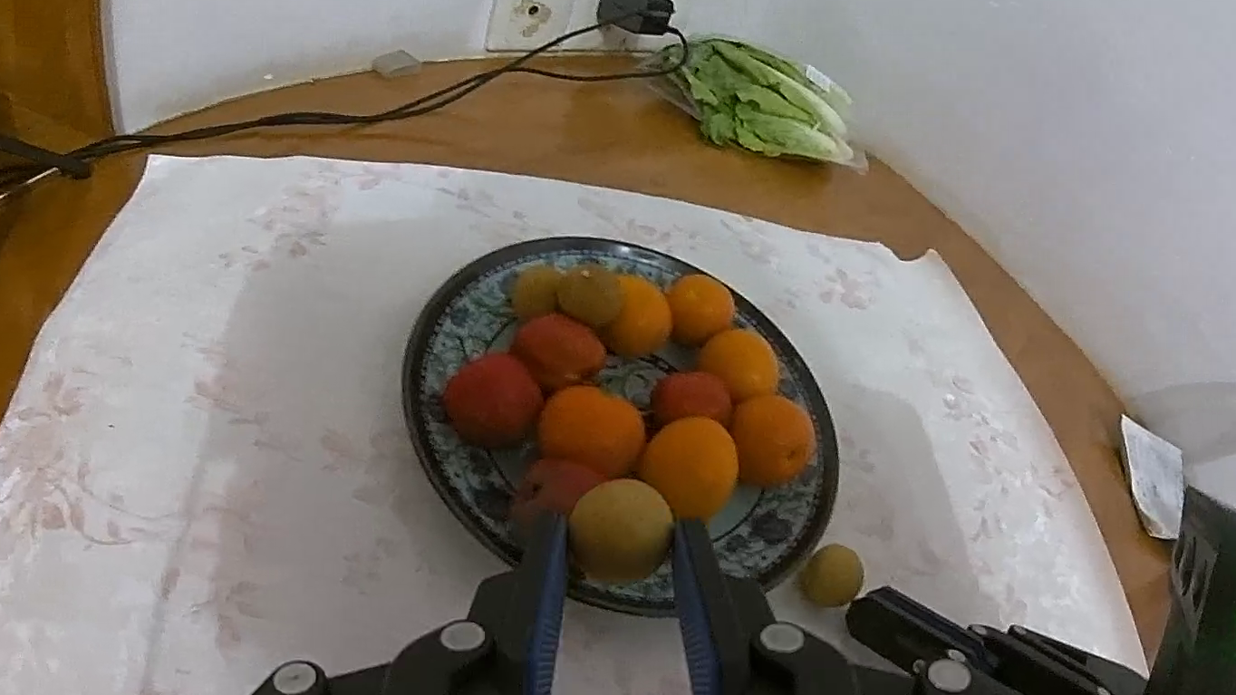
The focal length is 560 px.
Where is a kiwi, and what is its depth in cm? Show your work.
Position in the image: (589, 294)
Edge pixels: (560, 279), (621, 309)
Apparent span = √((621 − 560)² + (309 − 279)²) = 68 px
Real span ≈ 2.6 cm
Depth = focal length × real span / apparent span = 560 × 2.6 / 68 = 21.4 cm
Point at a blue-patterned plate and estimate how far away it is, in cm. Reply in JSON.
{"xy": [765, 531], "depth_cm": 19.8}
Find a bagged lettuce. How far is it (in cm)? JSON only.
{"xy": [750, 98], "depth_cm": 44.2}
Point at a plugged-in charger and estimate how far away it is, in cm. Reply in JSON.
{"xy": [629, 8], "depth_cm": 44.4}
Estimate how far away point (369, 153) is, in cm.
29.7
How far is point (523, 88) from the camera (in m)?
0.412
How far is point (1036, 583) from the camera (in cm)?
23.4
